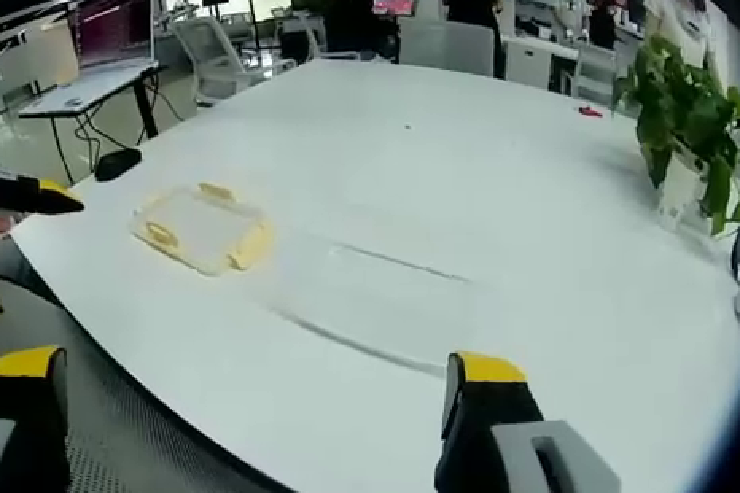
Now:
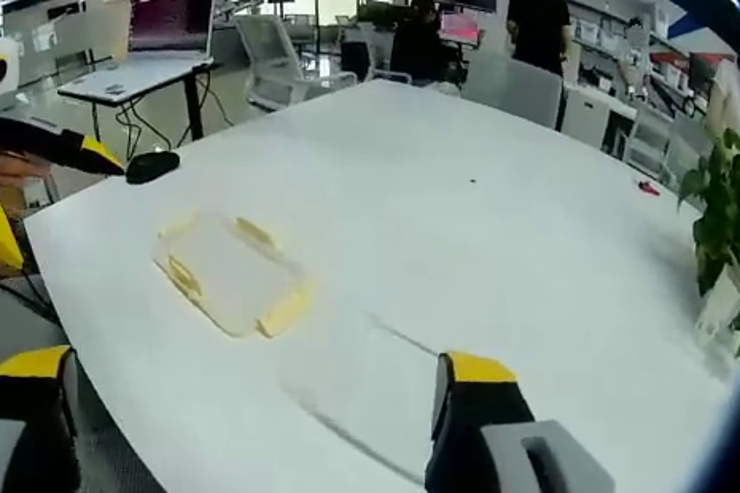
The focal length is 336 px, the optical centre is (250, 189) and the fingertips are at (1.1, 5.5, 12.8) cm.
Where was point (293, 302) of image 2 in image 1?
[259, 239]
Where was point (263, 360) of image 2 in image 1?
[239, 288]
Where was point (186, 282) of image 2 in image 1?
[164, 240]
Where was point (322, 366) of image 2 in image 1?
[293, 283]
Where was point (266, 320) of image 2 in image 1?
[238, 256]
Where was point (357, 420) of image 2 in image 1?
[333, 320]
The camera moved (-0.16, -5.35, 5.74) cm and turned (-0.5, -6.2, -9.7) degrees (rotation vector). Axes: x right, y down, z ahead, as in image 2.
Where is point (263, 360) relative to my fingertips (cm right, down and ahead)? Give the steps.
Match in image 1: (239, 288)
Lens distortion: too large to triangulate
Depth by eye ≈ 26.3 cm
Right of the camera ≈ 1.2 cm
Down from the camera ≈ 14.8 cm
From the fingertips = (right, down, depth) - fingertips = (1.2, 14.8, 26.3) - (1.1, 5.5, 12.8) = (0.1, 9.3, 13.5) cm
Would the fingertips close on that exact spot? no
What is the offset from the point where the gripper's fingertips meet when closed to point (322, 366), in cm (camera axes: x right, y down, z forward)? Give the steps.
Match in image 1: (293, 283)
Lens distortion: too large to triangulate
Depth by eye ≈ 25.2 cm
Right of the camera ≈ 6.1 cm
Down from the camera ≈ 15.1 cm
From the fingertips = (right, down, depth) - fingertips = (6.1, 15.1, 25.2) - (1.1, 5.5, 12.8) = (5.0, 9.6, 12.4) cm
Would the fingertips close on that exact spot? no
